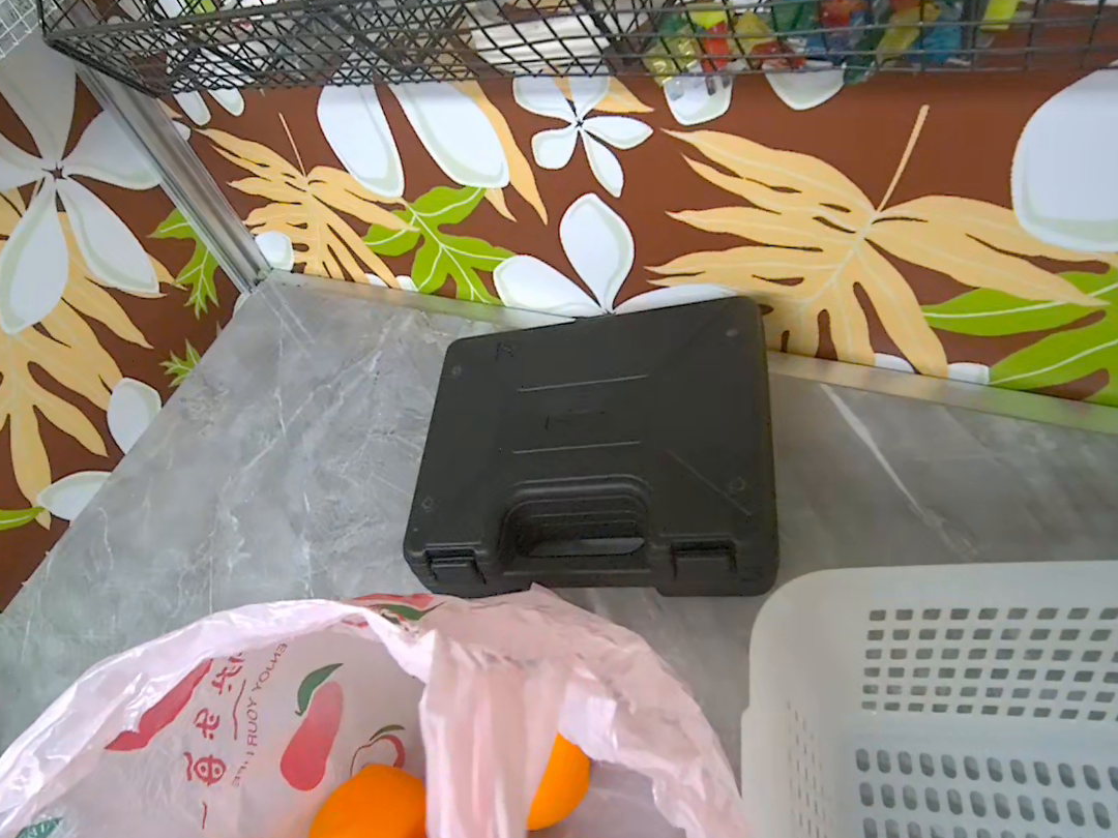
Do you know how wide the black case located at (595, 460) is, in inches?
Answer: approximately 8.9 in
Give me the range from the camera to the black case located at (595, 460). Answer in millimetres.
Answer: approximately 438 mm
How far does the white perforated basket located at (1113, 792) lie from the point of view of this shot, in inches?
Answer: approximately 12.6 in
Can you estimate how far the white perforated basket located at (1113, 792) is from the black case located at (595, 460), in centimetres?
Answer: approximately 29.1 cm
